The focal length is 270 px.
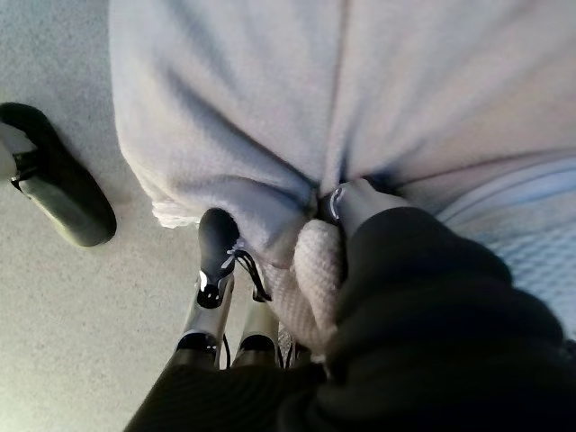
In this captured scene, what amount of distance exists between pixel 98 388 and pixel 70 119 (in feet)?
1.234

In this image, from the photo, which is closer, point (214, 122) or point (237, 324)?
point (214, 122)

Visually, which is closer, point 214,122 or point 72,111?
point 214,122

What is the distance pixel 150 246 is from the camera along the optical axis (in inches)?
15.17

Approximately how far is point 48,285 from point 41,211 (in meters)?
0.100

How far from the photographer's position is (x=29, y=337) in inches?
14.81

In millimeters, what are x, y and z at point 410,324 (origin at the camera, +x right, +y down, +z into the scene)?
(22, 18, 47)

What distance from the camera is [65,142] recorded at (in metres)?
0.344

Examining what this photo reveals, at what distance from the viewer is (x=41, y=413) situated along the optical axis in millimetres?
396

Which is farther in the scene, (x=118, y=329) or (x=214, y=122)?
(x=118, y=329)

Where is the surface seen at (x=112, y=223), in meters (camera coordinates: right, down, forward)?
(-0.221, 0.005, 0.364)

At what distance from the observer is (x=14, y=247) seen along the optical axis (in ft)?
1.164

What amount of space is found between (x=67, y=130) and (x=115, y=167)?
0.223 ft

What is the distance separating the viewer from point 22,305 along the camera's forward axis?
36.8cm

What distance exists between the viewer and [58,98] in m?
0.336

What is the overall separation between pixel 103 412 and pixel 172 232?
0.962ft

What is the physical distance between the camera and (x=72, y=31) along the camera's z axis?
32.8 cm

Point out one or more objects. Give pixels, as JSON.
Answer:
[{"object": "fabric", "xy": [244, 100]}]
